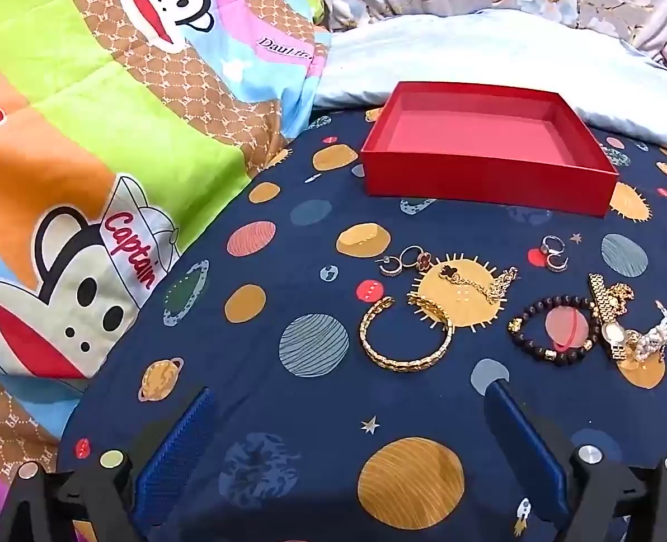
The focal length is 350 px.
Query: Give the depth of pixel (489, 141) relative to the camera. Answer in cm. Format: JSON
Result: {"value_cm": 37.4}
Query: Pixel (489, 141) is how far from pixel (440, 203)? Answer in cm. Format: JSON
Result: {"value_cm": 15.4}
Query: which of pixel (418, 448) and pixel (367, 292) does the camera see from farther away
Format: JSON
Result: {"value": "pixel (367, 292)"}
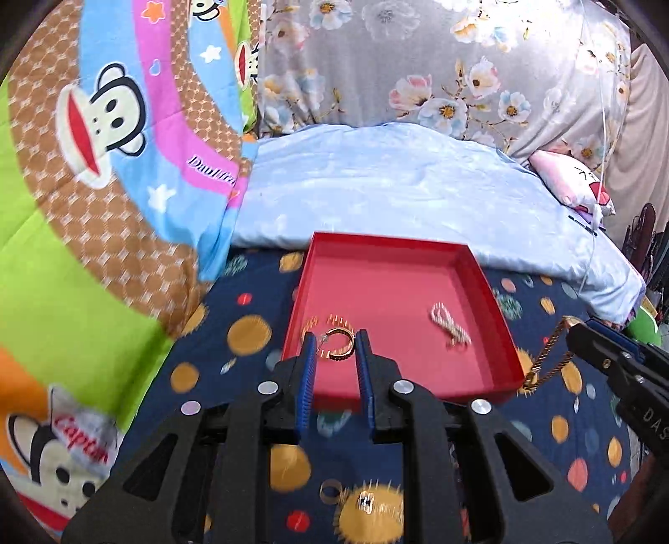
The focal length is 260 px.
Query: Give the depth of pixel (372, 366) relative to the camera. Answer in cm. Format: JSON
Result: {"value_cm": 9.0}
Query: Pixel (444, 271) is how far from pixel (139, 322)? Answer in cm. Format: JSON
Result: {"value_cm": 43.2}
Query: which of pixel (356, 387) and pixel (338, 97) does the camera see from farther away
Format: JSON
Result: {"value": "pixel (338, 97)"}
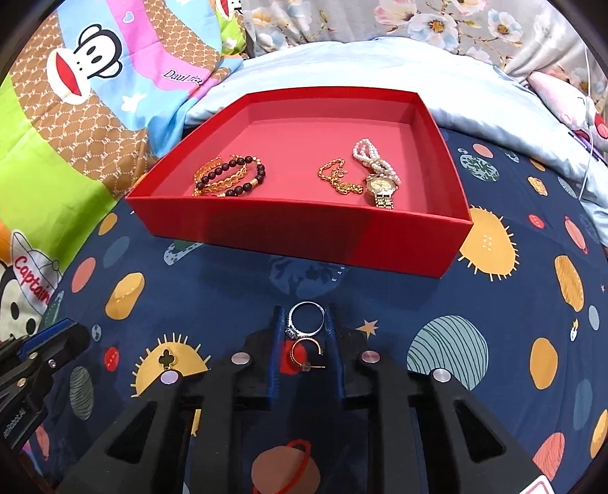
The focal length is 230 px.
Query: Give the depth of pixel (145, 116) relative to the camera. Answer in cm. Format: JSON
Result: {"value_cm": 28.5}
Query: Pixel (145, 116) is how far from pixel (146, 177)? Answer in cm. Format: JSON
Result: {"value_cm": 25.0}
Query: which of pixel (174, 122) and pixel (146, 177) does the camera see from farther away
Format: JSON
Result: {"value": "pixel (174, 122)"}
